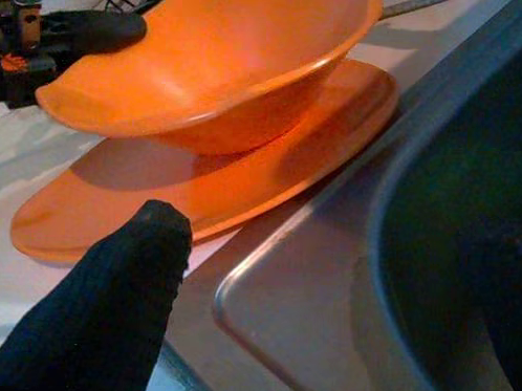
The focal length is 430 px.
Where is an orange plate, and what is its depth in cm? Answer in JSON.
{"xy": [221, 191], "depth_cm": 22.7}
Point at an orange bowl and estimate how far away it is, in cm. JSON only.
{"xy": [223, 72], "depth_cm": 30.3}
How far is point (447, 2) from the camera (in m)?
0.33
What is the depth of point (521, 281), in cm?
7.7
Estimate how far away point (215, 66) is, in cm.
30.3
